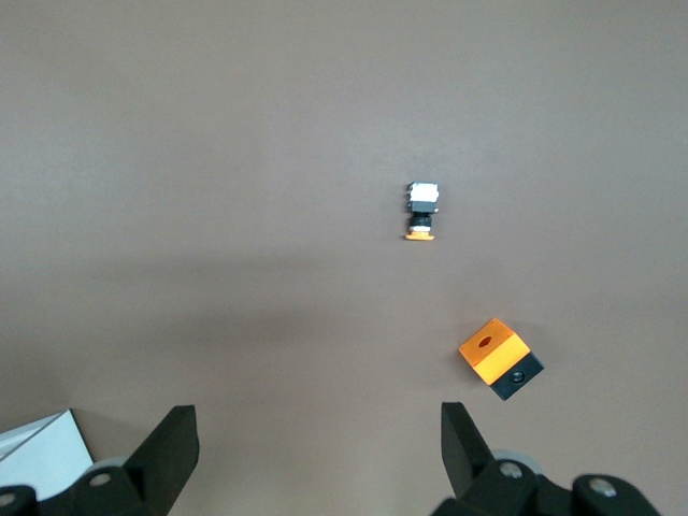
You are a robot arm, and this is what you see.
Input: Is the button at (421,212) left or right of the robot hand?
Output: right
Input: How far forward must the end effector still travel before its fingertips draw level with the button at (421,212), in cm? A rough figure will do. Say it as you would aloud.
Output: forty-one centimetres
